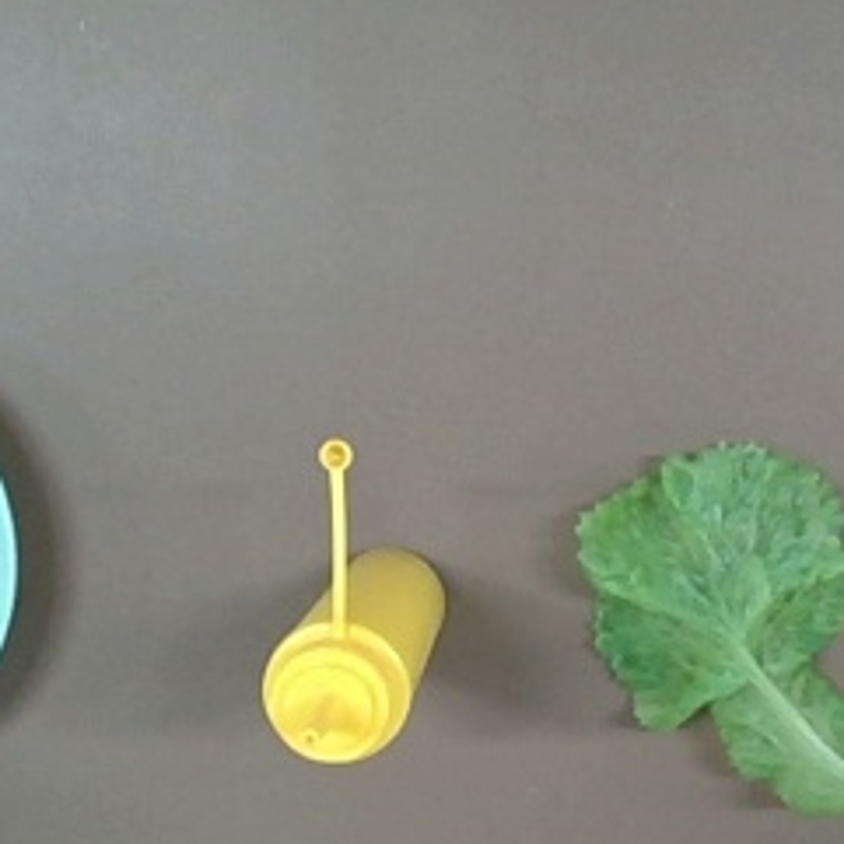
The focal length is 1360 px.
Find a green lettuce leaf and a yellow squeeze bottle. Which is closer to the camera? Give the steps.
Green lettuce leaf: pixel (716, 558), depth: about 55.4 cm
Yellow squeeze bottle: pixel (344, 677), depth: about 42.3 cm
Comparison: 42.3 < 55.4
Closer to the camera: yellow squeeze bottle
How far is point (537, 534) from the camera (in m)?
0.57
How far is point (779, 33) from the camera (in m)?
0.54
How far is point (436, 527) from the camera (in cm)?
56.8
